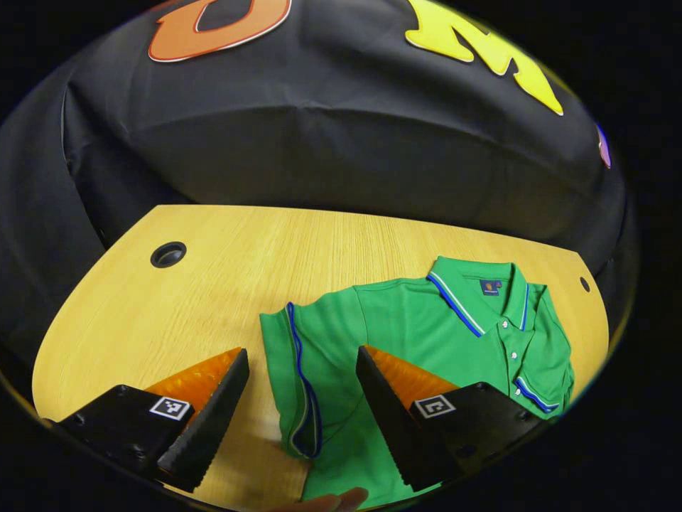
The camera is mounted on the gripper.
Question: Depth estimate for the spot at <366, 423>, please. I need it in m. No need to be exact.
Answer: 0.12 metres.

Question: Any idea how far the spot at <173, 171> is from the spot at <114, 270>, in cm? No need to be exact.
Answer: 21 centimetres.

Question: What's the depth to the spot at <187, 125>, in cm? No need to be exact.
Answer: 23 centimetres.

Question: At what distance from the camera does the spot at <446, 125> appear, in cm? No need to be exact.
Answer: 24 centimetres.

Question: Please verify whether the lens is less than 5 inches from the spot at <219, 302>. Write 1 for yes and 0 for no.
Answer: 0

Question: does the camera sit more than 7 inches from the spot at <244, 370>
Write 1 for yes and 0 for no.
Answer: 0

